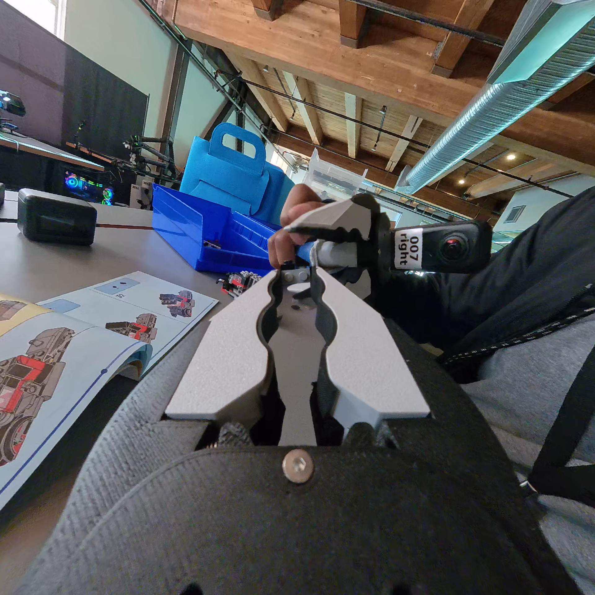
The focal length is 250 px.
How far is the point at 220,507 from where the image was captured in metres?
0.04

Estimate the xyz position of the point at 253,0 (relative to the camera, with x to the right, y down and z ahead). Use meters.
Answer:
(-0.556, -3.763, 3.162)

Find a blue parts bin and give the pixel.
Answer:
(206, 231)

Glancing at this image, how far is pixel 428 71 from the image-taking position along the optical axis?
315.3 centimetres

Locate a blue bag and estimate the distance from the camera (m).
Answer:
(231, 183), 0.784 m

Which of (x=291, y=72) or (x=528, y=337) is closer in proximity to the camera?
(x=528, y=337)

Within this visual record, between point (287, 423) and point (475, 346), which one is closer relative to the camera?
point (287, 423)

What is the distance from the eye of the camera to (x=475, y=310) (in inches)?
14.59

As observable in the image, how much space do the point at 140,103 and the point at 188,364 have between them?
17.907 feet

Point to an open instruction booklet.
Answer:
(106,322)

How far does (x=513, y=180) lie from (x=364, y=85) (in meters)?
3.59

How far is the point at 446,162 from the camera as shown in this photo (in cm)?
380.4

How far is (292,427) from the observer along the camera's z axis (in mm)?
215

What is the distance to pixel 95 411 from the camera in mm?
164

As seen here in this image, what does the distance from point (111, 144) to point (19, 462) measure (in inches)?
198.64

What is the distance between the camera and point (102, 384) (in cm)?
14.9

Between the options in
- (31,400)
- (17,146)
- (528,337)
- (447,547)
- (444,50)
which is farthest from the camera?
(444,50)

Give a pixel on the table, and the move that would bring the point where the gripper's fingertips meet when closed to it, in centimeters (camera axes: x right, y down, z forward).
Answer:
[96,257], offset (-29.3, -4.2, 21.1)

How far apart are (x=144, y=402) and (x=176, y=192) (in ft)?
2.22

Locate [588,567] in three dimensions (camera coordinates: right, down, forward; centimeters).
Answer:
(18.3, 16.9, 15.7)

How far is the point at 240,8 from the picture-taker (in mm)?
3438
